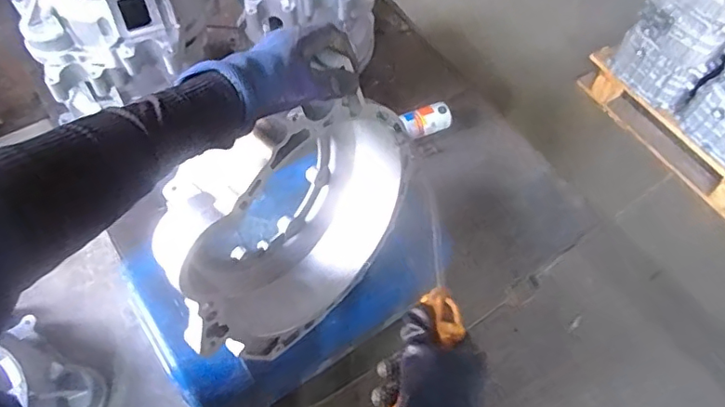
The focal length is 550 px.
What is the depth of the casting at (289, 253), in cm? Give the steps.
Endpoints: (287, 116), (285, 349)
Physical size ≈ 27.8 cm
Apparent size = sqrt((287 - 285)^2 + (349 - 116)^2) = 233 px
Distance = focal length * physical size / apparent size = 550 * 27.8 / 233 = 65.6 cm
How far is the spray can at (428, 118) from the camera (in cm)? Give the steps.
Endpoints: (405, 128), (450, 112)
Physical size ≈ 10.9 cm
Apparent size = sqrt((450 - 405)^2 + (128 - 112)^2) = 48 px
Distance = focal length * physical size / apparent size = 550 * 10.9 / 48 = 124.9 cm
